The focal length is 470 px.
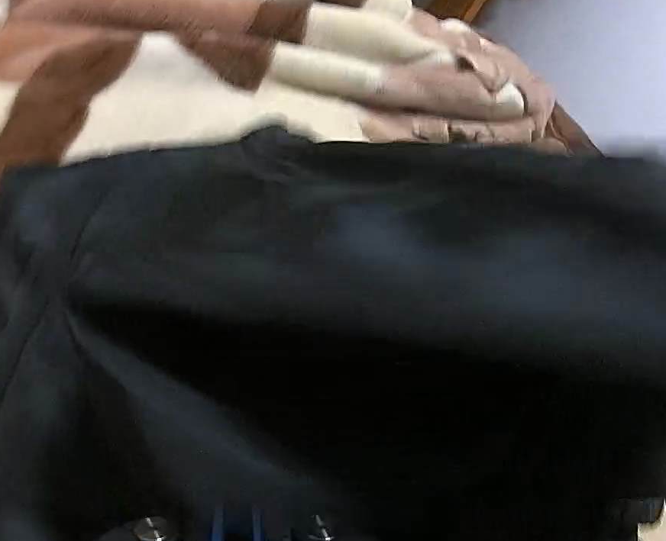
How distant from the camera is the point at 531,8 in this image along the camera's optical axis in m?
2.06

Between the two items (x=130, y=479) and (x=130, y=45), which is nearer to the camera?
(x=130, y=479)

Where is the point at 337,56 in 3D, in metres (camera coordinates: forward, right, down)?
(0.487, 0.015, -0.238)

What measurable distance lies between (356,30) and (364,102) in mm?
88

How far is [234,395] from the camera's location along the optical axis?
13.1 cm

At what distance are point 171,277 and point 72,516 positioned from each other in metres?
0.09

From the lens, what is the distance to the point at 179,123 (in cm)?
33.4

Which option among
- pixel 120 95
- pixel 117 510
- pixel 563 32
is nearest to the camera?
pixel 117 510

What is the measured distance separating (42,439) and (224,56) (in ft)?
1.25

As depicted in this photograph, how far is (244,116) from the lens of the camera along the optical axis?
1.265ft

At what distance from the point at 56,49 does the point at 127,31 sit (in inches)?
3.38

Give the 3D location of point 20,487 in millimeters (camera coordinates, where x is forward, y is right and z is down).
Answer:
(117, -100, 71)

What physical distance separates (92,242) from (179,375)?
0.07m

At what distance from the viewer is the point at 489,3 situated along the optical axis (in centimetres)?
242.9

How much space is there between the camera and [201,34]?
39.9 cm

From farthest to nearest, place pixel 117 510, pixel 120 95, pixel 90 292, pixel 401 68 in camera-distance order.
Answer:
1. pixel 401 68
2. pixel 120 95
3. pixel 90 292
4. pixel 117 510

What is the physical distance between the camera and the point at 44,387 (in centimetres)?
13.3

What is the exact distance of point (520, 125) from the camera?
2.188 feet

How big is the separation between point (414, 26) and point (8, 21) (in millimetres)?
476

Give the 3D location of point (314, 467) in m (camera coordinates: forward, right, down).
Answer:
(0.125, -0.004, 0.055)

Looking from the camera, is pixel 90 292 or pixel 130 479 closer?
pixel 130 479

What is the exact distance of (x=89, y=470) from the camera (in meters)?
0.13
